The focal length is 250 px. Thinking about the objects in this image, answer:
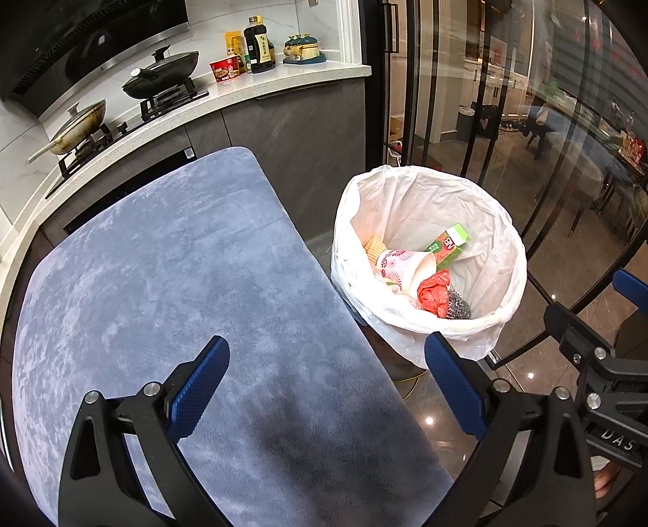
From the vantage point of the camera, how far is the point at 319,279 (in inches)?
9.28

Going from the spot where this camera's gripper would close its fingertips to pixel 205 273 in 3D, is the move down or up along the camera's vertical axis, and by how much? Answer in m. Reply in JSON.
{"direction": "up", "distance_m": 0.023}

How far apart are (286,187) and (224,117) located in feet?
1.216

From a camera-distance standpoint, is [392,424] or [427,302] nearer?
[392,424]

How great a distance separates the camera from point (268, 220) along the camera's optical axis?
0.290m

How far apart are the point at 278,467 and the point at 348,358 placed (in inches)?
4.14

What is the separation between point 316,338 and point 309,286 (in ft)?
0.172

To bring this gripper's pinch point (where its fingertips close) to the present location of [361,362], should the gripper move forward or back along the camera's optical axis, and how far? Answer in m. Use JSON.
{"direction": "forward", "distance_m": 0.055}

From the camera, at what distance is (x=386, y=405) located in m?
0.162

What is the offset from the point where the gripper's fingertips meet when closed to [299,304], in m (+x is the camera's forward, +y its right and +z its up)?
(0.089, -0.022, -0.002)

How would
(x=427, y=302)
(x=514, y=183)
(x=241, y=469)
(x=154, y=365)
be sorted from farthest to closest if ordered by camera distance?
(x=514, y=183) → (x=427, y=302) → (x=154, y=365) → (x=241, y=469)

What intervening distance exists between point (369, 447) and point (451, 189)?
35.0 cm

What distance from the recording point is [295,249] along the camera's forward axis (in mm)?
259

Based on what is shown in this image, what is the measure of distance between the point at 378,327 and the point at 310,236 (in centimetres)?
101.1

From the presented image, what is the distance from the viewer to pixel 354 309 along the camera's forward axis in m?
0.232

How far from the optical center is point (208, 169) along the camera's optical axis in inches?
15.42

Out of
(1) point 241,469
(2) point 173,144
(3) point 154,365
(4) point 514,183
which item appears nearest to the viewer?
(1) point 241,469

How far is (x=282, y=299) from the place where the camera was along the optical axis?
8.81 inches

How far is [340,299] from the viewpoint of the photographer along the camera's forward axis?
226 mm

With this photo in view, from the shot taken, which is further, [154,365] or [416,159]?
[416,159]

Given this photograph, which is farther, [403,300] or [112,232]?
[112,232]

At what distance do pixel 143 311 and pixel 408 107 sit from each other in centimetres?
84.9

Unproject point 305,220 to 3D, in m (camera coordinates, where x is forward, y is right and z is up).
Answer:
(1.102, -0.086, 0.189)

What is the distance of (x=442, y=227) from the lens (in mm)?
387

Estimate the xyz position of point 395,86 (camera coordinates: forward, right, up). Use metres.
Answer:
(0.746, 0.268, 0.668)

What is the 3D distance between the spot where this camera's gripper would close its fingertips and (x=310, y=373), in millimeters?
73

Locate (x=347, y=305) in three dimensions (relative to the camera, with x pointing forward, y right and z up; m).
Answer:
(0.233, 0.021, -0.040)
